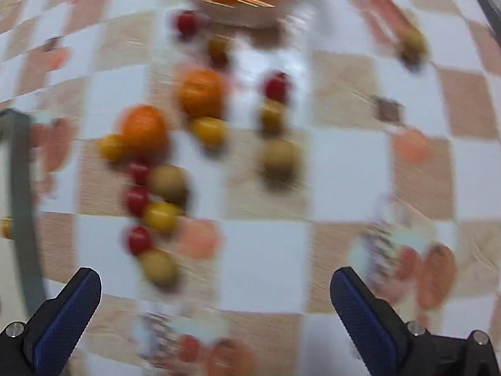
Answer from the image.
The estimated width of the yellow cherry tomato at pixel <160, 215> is 2.4 cm.
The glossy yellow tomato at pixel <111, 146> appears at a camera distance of 19.6 cm.
